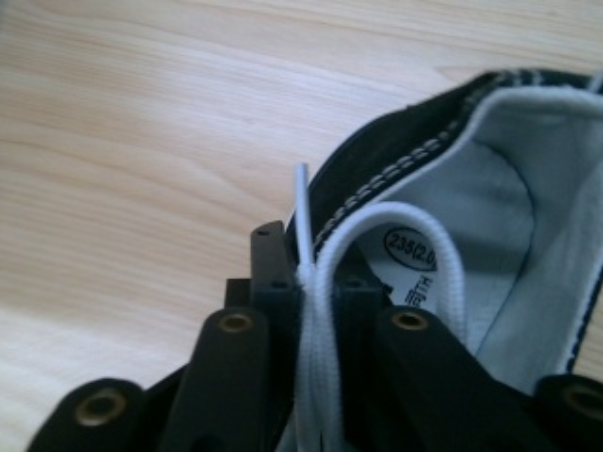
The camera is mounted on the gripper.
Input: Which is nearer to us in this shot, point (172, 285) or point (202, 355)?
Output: Point (202, 355) is nearer the lens.
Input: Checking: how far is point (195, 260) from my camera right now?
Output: That's 15.6 cm.
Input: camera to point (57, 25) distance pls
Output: 16.9 cm or so.
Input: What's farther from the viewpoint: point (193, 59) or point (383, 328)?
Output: Point (193, 59), I'd say.
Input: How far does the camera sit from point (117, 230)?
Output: The depth is 15.8 cm.
